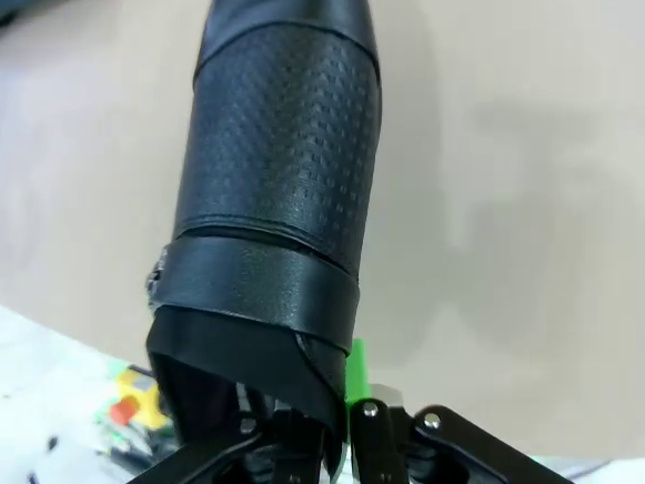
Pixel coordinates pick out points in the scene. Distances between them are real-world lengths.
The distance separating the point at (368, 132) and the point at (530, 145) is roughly 16.3cm.
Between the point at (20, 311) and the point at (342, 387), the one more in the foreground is the point at (342, 387).
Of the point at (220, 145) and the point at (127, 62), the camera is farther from the point at (127, 62).
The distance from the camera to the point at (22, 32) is 35.1cm.
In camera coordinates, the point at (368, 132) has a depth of 12.2cm.
